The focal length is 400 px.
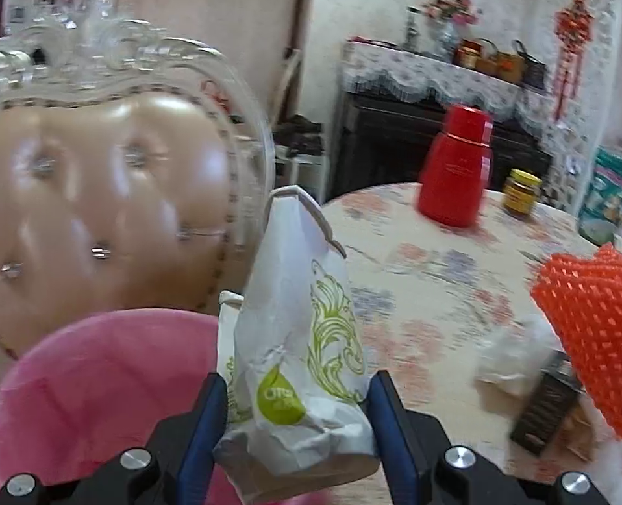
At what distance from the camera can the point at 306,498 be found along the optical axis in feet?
0.662

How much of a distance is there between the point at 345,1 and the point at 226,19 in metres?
1.575

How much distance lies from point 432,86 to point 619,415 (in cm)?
259.8

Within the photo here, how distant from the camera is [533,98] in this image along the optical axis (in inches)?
96.37

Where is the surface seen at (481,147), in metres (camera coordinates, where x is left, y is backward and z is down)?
(-0.331, -0.714, -0.210)

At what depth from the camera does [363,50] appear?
2236 mm

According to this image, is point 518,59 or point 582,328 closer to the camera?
point 582,328

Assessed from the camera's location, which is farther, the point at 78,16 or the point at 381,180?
the point at 381,180

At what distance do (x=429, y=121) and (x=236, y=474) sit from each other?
2537 millimetres

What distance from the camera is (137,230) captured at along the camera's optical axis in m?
0.479

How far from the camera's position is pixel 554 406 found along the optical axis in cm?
26.3

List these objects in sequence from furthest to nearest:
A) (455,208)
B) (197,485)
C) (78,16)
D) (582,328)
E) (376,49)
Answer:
(376,49), (455,208), (78,16), (582,328), (197,485)

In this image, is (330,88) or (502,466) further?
(330,88)

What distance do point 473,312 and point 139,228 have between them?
443 mm

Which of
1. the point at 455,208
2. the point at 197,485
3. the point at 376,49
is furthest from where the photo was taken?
the point at 376,49

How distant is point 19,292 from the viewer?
0.395 metres

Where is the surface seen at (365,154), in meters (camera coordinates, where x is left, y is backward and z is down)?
(-0.339, -2.443, -0.617)

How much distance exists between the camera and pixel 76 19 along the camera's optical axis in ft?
1.283

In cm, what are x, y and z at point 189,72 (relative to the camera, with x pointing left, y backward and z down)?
(16.9, -51.3, -26.0)

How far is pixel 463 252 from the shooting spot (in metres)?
0.654

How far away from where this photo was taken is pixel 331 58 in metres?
2.546

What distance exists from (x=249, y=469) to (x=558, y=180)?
10.080 feet

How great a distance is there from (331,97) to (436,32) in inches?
36.32
